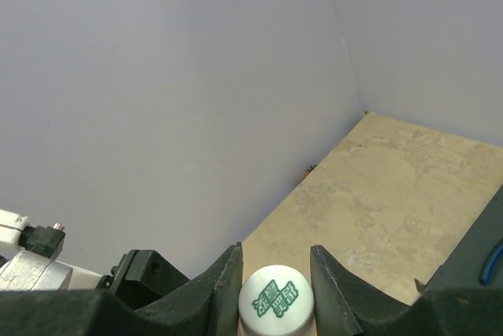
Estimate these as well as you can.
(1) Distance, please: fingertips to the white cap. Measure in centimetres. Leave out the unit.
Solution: 2.7
